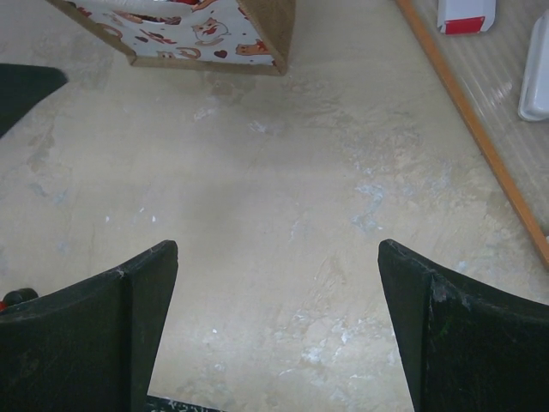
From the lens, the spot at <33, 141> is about 49 cm away.
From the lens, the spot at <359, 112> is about 39 cm away.
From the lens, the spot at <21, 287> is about 48 cm away.
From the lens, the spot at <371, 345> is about 38 cm away.
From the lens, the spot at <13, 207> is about 49 cm away.
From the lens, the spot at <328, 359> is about 39 cm away.
